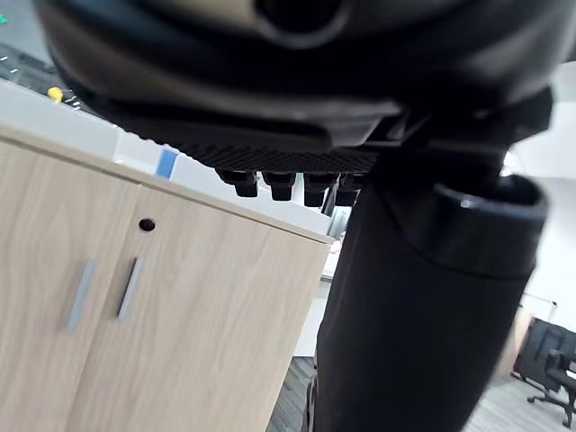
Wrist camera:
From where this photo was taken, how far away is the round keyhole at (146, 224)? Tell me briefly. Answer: The round keyhole at (146, 224) sits 40 centimeters from the camera.
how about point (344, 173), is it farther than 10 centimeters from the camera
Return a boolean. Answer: false
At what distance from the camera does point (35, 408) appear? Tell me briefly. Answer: Point (35, 408) is at a depth of 37 centimeters.
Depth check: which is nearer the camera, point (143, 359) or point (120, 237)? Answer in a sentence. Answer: In this photo, of point (143, 359) and point (120, 237), the one closer to the camera is point (120, 237).
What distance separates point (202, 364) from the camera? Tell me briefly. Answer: The distance from the camera to point (202, 364) is 53 centimeters.
